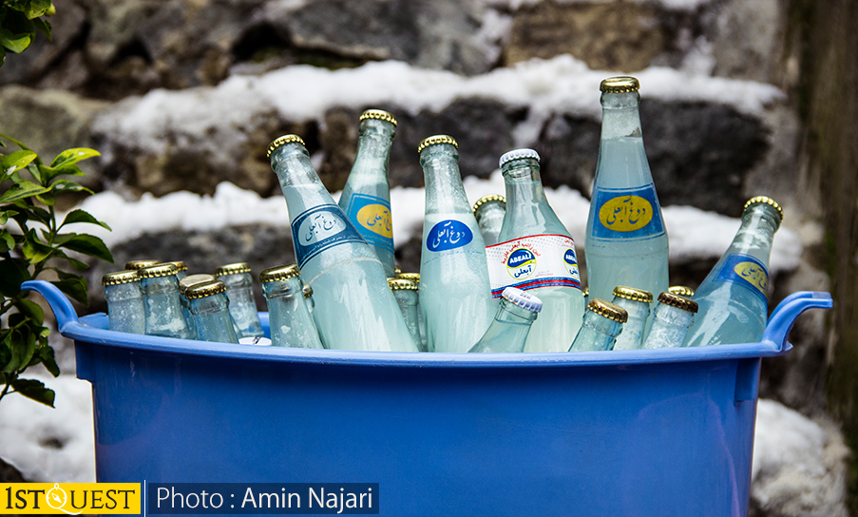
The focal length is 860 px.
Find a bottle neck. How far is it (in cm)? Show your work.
Location: (443, 180)
Edges: (436, 143), (449, 212)
Size in the image = √((449 - 436)² + (212 - 143)²) = 70 px
True size ≈ 5.3 cm
Depth = focal length × true size / size in the image = 860 × 5.3 / 70 = 65.1 cm
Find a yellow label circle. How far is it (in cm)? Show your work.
Location: (625, 213)
Edges: (599, 216), (652, 211)
Size in the image = √((652 - 599)² + (216 - 211)²) = 53 px
True size ≈ 4.0 cm
Depth = focal length × true size / size in the image = 860 × 4.0 / 53 = 64.9 cm
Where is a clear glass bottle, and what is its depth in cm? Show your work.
Location: (624, 202)
Edges: (619, 77), (630, 286)
Size in the image = √((630 - 619)² + (286 - 77)²) = 209 px
True size ≈ 15.9 cm
Depth = focal length × true size / size in the image = 860 × 15.9 / 209 = 65.4 cm
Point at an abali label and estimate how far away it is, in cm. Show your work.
Location: (533, 263)
Edges: (488, 267), (577, 259)
Size in the image = √((577 - 488)² + (267 - 259)²) = 89 px
True size ≈ 6.4 cm
Depth = focal length × true size / size in the image = 860 × 6.4 / 89 = 61.8 cm
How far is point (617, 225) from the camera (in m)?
0.65
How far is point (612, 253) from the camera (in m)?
0.65
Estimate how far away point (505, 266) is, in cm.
62.6
